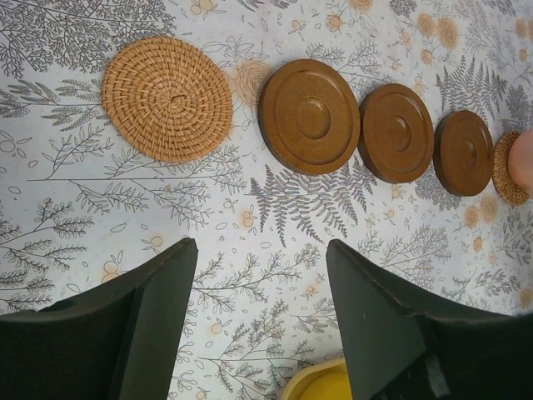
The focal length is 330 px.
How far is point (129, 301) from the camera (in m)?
0.081
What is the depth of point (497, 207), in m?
0.449
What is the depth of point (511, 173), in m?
0.448
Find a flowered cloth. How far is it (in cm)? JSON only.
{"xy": [250, 207], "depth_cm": 28.6}
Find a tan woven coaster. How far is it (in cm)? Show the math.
Location: (166, 98)
Endpoints: (118, 53), (217, 145)
Size in pixels = √((217 - 118)² + (145 - 53)²) = 135 px
Physical size ≈ 9.9 cm
Distance from the camera = focal length × physical size / size in pixels = 330 × 9.9 / 135 = 24.2 cm
